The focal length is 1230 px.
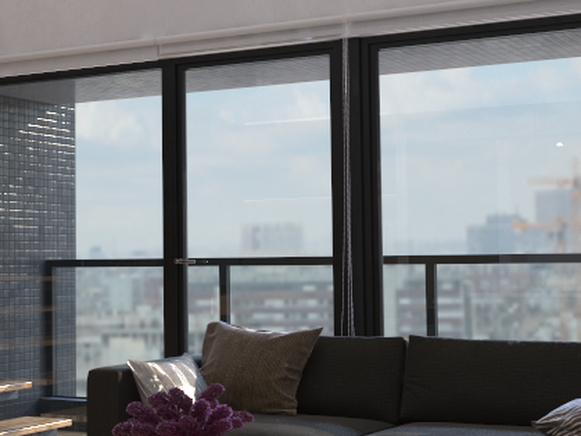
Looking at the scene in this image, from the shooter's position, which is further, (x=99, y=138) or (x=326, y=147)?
(x=99, y=138)

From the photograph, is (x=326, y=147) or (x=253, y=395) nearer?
(x=253, y=395)

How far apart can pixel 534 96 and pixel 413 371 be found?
1.35 metres

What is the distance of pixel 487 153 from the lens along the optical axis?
5.57m

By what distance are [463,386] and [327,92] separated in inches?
66.2

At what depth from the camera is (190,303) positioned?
20.4ft

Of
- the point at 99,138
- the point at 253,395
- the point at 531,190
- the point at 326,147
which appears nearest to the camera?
the point at 253,395

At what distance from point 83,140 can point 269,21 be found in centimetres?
127

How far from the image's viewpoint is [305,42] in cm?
590

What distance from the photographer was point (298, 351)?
520 cm

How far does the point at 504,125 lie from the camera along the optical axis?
5.54 meters

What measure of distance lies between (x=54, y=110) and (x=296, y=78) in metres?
1.45

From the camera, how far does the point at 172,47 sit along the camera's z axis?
20.3 ft

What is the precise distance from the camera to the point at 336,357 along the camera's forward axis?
17.2 feet

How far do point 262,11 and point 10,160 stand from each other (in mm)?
1748

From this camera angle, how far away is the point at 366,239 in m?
5.77

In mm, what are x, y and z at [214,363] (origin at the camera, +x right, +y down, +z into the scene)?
(-328, 620, 5266)

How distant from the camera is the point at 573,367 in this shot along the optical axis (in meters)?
4.79

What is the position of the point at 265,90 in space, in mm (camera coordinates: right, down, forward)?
(-125, -627, 6068)

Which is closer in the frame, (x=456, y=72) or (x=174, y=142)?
(x=456, y=72)

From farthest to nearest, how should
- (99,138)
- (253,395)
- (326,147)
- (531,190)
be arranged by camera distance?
(99,138)
(326,147)
(531,190)
(253,395)

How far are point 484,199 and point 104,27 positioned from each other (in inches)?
87.4

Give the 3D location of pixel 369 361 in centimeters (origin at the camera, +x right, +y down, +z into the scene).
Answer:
(32, 60, 517)
